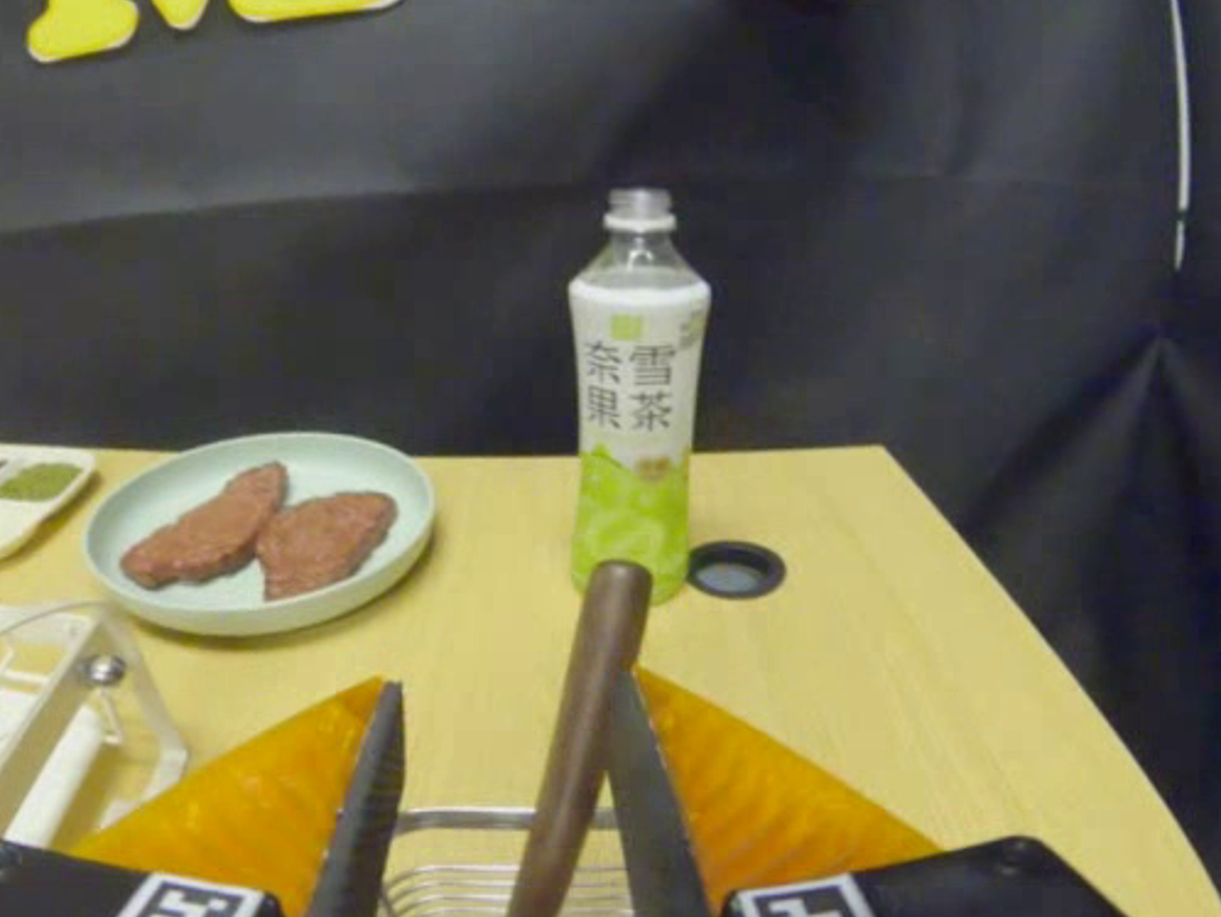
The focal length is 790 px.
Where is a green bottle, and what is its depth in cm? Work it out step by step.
Position in the image: (636, 418)
Edge pixels: (577, 397), (697, 397)
Span in pixels = 697 − 577 = 120 px
Physical span ≈ 4.9 cm
Distance = focal length × physical span / span in pixels = 790 × 4.9 / 120 = 32.3 cm
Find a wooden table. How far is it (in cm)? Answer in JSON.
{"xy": [886, 628], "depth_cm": 33.6}
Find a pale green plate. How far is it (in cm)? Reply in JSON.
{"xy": [239, 609], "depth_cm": 32.0}
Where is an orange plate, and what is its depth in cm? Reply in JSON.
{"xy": [236, 810], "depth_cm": 9.2}
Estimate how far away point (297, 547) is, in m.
0.381
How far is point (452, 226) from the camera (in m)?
0.567
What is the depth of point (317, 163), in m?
0.555
